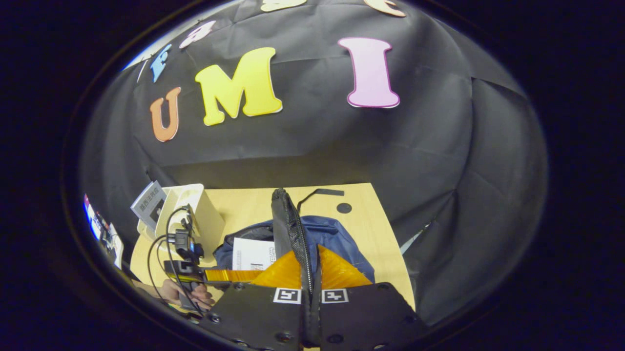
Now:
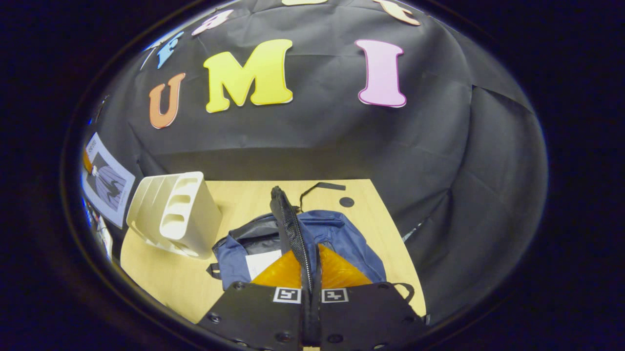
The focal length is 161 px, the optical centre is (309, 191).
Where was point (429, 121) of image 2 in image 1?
[427, 119]
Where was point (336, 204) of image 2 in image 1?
[333, 210]
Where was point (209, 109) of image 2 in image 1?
[206, 122]
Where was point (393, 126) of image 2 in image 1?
[389, 127]
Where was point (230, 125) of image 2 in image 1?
[227, 136]
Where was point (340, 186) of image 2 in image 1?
[338, 192]
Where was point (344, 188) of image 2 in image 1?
[343, 193]
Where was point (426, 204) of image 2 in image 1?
[431, 206]
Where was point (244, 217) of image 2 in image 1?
[244, 223]
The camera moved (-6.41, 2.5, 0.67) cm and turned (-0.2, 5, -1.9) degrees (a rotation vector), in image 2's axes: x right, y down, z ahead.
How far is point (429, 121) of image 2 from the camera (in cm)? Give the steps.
Same point in image 1: (427, 119)
Lens distortion: too large to triangulate
Estimated depth ≈ 43.9 cm
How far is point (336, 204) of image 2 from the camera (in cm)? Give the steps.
Same point in image 1: (333, 210)
Lens distortion: small
With the camera's turn undone = (333, 210) rotated by (0.2, -5, 1.9) degrees = (318, 210)
Shift in x = 318 - 336 = -18 px
Pixels from centre = 318 - 309 = 9 px
Depth = (focal length · move right - pixels from centre · move ahead) / shift = (161 · (-6.41) - 9 · 0.67) / (-18) = (-1032.01 - 6.03) / (-18) = -1038.04 / (-18) = 57.7 cm
